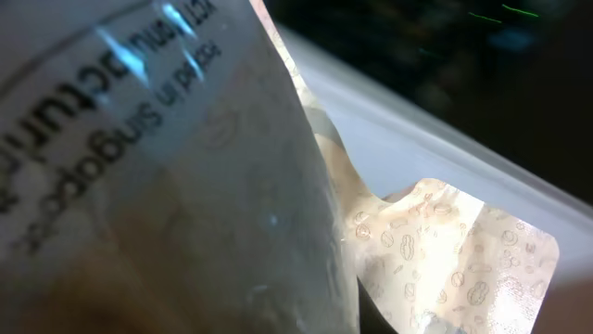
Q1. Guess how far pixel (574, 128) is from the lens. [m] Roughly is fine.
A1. 0.49 m

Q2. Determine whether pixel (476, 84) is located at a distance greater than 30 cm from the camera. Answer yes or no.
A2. yes

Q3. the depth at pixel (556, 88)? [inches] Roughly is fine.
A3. 17 in

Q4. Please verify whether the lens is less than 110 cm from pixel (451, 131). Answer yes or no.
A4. yes

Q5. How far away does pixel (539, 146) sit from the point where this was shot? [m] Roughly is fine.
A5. 0.51 m

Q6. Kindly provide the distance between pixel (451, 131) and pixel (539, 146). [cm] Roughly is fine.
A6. 17 cm

